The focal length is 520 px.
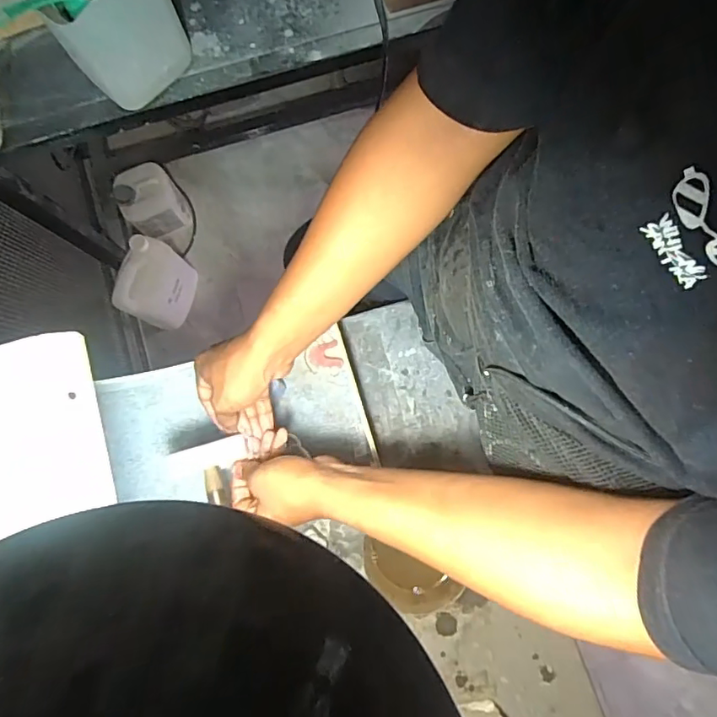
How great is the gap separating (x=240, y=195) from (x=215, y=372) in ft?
3.537

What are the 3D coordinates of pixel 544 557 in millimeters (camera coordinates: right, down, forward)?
(127, 134, 375)

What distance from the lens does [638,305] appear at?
295 millimetres

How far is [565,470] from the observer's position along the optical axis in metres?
0.437

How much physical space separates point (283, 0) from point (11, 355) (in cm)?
69.2

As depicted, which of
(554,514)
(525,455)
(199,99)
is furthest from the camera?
(199,99)

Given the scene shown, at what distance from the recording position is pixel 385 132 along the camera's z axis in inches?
14.56

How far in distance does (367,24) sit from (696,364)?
71.0cm

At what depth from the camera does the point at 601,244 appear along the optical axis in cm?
30.0

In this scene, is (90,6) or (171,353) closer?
(90,6)

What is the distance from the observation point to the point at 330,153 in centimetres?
144.6

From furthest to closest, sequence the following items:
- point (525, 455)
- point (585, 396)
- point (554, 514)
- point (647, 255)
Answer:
1. point (525, 455)
2. point (554, 514)
3. point (585, 396)
4. point (647, 255)

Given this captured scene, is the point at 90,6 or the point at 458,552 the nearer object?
the point at 458,552

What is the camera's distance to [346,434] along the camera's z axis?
66.5 cm

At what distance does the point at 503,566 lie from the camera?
15.28 inches

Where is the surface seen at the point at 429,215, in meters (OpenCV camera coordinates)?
(0.058, -0.118, 0.413)

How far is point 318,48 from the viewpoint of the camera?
730 millimetres

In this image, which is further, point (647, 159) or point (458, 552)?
point (458, 552)

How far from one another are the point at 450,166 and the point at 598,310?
0.505 ft

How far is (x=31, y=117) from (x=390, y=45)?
546 mm

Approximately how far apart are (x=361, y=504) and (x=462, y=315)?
0.187 meters

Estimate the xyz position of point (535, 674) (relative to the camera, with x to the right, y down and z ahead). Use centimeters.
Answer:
(20.1, 35.8, 64.4)

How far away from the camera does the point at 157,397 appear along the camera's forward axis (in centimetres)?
66.0
